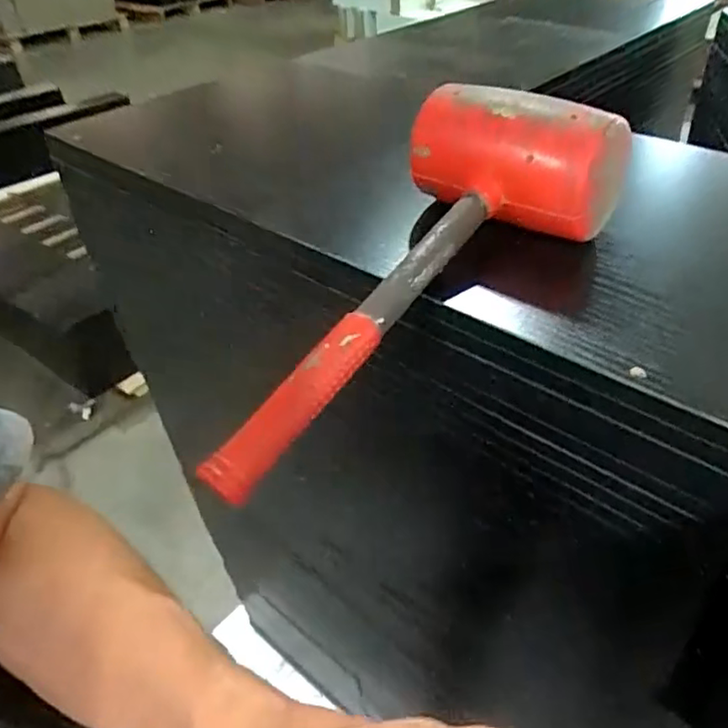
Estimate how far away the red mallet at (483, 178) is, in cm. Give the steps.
Opposite edges: (497, 88), (238, 505)
Real span: about 26.9 cm
Span in the image = sqrt((497 - 238)^2 + (505 - 88)^2) = 491 px
Focal length: about 610 px
Depth = focal length * real span / span in the image = 610 * 26.9 / 491 = 33.4 cm
